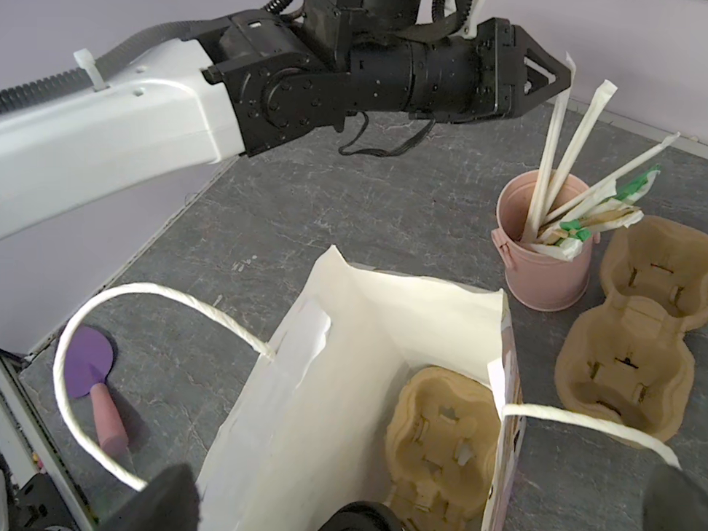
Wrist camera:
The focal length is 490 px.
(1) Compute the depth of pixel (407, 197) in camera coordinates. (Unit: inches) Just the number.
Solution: 25.7
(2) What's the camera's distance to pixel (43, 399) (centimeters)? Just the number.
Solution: 69.4
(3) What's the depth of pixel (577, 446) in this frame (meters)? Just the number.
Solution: 0.450
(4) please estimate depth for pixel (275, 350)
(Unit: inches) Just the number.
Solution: 11.6
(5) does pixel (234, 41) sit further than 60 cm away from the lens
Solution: no
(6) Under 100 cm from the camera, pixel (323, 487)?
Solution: yes
